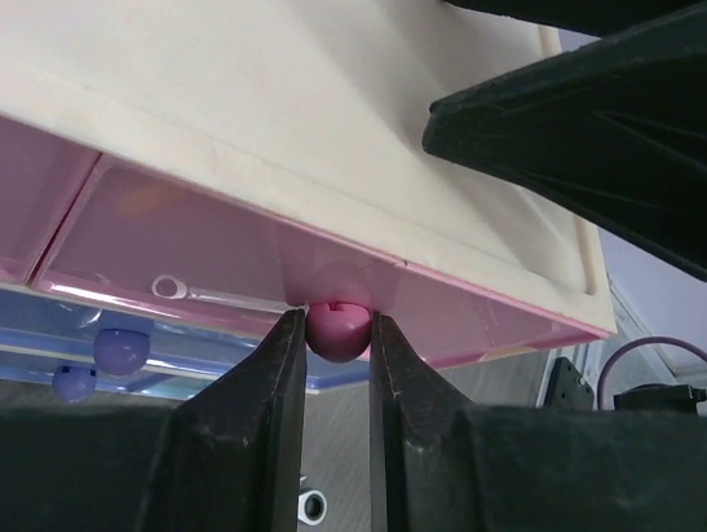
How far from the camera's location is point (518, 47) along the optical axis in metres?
0.180

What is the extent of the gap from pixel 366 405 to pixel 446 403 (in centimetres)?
31.9

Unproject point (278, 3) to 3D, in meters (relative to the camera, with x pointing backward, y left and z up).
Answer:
(-0.116, 0.017, 0.061)

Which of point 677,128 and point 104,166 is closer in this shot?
point 104,166

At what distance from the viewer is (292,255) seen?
10.4 cm

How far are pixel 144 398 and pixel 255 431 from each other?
0.806 feet

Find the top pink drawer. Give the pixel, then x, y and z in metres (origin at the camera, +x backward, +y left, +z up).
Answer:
(173,240), at (-0.097, 0.035, 0.005)

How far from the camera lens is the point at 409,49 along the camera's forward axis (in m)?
0.141

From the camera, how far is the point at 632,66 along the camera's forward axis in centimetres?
9.5

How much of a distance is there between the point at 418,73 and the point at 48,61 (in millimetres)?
93

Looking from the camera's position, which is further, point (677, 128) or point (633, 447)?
point (677, 128)

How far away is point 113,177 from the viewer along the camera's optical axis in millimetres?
78

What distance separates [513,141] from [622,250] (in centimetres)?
68.7

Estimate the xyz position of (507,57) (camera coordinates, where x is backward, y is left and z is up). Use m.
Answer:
(-0.173, -0.052, 0.071)

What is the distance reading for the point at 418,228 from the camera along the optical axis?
0.373ft

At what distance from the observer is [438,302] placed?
5.05 inches

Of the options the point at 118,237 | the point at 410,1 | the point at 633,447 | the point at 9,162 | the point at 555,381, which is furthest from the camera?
the point at 555,381

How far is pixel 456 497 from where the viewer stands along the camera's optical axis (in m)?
0.049
